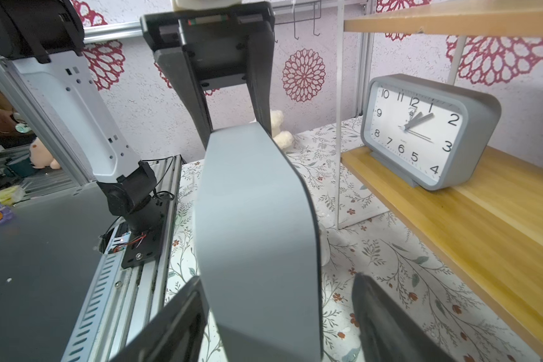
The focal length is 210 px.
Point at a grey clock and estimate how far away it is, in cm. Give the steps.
Location: (430, 123)
Endpoints: (363, 119), (484, 148)
Apparent size = √((484 - 363)² + (148 - 119)²) = 124 px
Physical size ≈ 15.1 cm
Distance from the camera = focal length · physical size / apparent size = 210 · 15.1 / 124 = 25.6 cm
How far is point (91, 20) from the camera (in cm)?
54.3
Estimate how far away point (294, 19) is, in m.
0.659
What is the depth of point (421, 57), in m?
0.609
